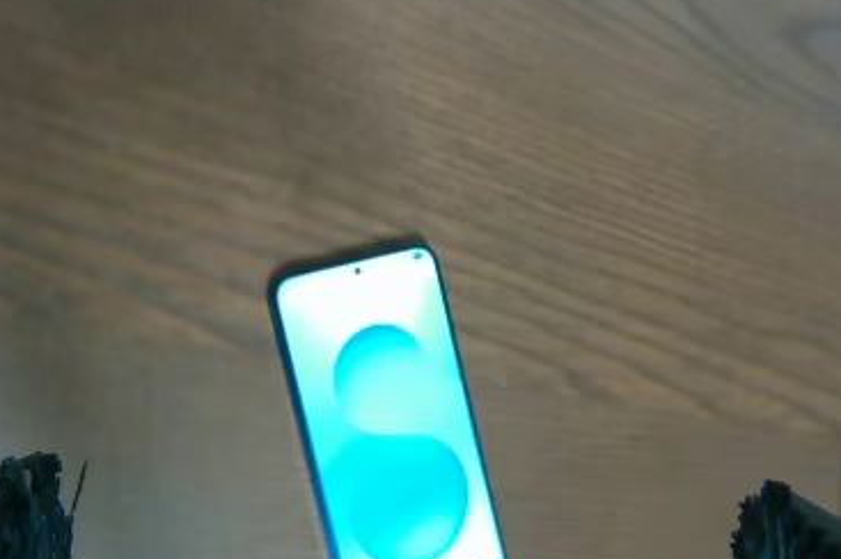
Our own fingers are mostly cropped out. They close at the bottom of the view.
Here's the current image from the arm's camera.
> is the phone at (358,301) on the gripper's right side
no
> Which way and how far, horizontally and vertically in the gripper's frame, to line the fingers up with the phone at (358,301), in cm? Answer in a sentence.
The alignment correction needed for the phone at (358,301) in the gripper's own frame is 1.7 cm left and 7.2 cm down.
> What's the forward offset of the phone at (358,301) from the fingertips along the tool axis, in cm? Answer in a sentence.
The phone at (358,301) lies ahead of the gripper tips, along the gripper axis, by 19.4 cm.
